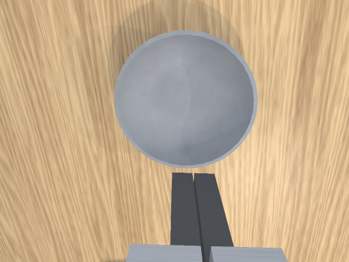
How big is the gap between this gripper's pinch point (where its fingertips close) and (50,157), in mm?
201

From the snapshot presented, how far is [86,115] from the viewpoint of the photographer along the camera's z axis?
241mm

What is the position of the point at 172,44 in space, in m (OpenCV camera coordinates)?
(-0.002, -0.066, 0.194)

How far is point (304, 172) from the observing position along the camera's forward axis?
9.59 inches

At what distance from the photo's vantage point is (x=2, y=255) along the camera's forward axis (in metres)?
0.332

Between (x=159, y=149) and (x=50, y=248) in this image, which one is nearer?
(x=159, y=149)

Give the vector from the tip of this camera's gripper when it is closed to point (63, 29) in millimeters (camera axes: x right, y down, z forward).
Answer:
(-101, -108, 95)

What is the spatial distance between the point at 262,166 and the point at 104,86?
0.167m

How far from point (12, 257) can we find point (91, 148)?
21.1cm

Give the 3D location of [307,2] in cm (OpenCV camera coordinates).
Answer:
(9.9, -9.5, 18.8)

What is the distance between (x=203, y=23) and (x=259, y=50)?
50mm

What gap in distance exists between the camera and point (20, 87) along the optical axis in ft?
0.774

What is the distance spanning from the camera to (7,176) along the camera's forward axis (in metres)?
0.279

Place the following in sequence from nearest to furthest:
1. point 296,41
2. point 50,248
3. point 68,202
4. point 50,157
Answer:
point 296,41
point 50,157
point 68,202
point 50,248

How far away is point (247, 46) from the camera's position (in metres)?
0.204

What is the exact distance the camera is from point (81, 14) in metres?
0.206

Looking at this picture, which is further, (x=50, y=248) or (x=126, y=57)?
(x=50, y=248)

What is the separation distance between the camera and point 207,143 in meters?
0.228

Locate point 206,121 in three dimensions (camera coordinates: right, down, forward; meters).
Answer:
(0.029, -0.008, 0.228)

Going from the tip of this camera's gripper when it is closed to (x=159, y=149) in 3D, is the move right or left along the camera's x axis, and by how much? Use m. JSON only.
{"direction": "left", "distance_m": 0.021}

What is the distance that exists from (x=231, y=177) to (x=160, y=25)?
0.156m

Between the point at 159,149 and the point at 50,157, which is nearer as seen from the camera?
the point at 159,149

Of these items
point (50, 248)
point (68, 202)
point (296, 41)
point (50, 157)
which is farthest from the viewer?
point (50, 248)

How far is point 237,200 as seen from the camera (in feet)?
0.864

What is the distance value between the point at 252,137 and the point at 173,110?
0.077 metres

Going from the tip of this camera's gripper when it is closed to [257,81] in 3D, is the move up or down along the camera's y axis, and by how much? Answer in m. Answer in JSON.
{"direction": "up", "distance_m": 0.065}

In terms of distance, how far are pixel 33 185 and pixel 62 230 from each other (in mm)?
66
